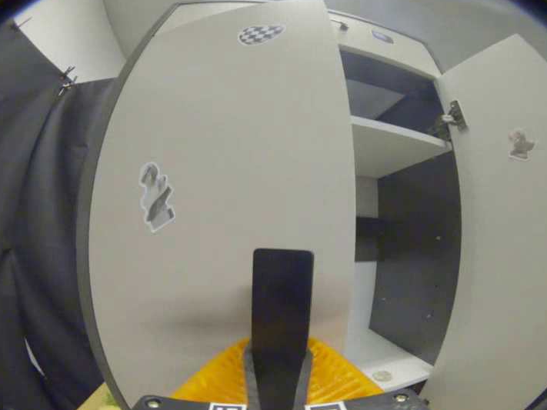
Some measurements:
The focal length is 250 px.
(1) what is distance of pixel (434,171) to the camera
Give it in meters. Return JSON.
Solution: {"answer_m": 0.388}
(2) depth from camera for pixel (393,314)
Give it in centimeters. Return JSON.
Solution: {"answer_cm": 45.9}
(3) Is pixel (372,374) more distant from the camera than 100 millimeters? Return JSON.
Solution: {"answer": true}
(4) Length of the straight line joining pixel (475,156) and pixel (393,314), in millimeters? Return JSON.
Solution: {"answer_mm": 411}
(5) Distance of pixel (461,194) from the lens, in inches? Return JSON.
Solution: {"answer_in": 12.3}
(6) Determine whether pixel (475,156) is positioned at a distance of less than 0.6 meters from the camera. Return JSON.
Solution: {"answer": true}
